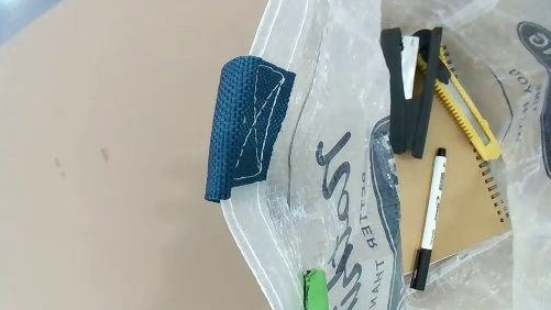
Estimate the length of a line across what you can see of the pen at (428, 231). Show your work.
Physical size ≈ 13.2 cm
Edge pixels: (417, 290), (444, 148)
Size in pixels = √((444 - 417)² + (290 - 148)²) = 145 px
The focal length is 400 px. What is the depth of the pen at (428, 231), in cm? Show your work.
Distance = focal length × physical size / size in pixels = 400 × 13.2 / 145 = 36.4 cm
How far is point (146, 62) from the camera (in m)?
0.349
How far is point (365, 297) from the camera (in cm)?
20.4
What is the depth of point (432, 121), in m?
0.357
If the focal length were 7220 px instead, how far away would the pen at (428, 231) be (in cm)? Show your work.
Distance = focal length × physical size / size in pixels = 7220 × 13.2 / 145 = 657.3 cm
